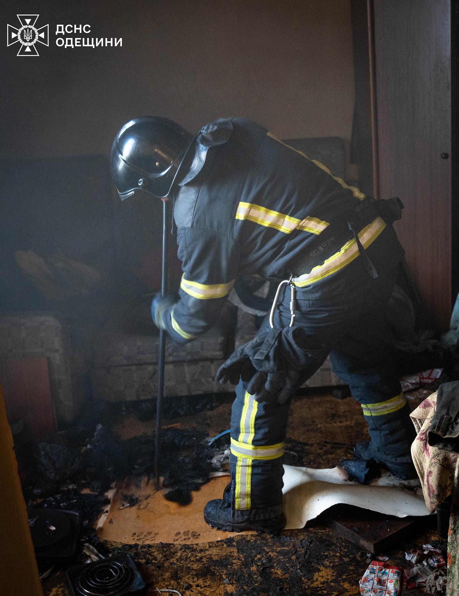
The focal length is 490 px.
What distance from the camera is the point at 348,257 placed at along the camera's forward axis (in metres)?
1.85

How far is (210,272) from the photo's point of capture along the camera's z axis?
6.09 ft

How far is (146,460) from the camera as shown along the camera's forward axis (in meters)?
2.68

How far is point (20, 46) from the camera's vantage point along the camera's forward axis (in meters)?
4.12

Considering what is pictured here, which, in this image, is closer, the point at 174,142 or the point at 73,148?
the point at 174,142

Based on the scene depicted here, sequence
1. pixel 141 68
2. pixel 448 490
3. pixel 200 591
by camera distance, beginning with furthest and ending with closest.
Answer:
pixel 141 68 → pixel 200 591 → pixel 448 490

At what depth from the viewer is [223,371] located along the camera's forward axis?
6.31 feet

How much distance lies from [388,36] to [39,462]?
12.1ft

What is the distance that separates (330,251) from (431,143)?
2054 mm

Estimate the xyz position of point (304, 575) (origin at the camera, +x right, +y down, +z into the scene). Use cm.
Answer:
(28, 102, 179)

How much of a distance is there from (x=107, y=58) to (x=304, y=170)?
3.14 metres

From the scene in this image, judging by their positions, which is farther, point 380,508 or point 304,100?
point 304,100

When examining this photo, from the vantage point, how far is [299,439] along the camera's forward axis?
9.25 ft

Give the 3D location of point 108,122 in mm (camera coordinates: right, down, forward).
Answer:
(-1066, -1540, 4277)

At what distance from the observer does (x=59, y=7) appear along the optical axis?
4062mm

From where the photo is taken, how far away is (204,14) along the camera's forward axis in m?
4.21

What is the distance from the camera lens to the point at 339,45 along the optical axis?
4.30m

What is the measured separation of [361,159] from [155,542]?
3557mm

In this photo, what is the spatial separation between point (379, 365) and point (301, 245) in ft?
2.36

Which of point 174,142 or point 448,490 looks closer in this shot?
point 448,490

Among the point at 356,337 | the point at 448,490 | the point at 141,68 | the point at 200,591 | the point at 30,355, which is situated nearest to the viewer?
the point at 448,490

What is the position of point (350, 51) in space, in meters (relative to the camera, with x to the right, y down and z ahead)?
(1.07, -2.18, 4.30)

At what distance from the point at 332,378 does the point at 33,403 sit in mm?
1949
